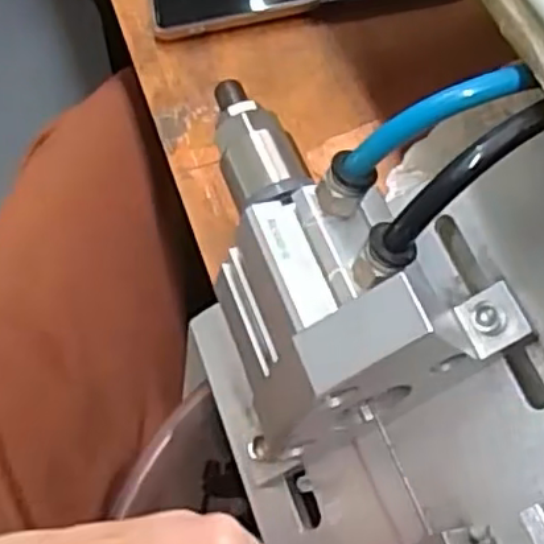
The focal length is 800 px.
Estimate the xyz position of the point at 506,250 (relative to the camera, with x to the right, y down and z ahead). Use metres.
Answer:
(0.084, -0.008, 0.279)

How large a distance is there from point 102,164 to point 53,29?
4.091 ft

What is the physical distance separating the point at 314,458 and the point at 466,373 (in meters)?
0.062

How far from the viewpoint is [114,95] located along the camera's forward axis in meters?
0.504

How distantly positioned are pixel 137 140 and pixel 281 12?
137 mm

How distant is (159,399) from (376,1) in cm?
25.3

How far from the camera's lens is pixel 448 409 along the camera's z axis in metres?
0.274

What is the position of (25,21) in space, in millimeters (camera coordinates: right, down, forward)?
(-489, -502, 1607)

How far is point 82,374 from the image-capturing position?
46.9 cm

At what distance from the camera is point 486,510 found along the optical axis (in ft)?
0.851

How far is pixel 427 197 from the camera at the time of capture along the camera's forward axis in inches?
8.50

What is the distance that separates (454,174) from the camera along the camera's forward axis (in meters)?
0.213

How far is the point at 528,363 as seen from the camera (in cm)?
26.4

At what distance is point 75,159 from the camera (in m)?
0.491

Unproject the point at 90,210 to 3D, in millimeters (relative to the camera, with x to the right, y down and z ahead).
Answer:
(-106, -38, 483)

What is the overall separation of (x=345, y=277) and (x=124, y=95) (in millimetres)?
308

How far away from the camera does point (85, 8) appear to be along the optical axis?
5.131ft

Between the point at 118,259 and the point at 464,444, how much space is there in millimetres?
268
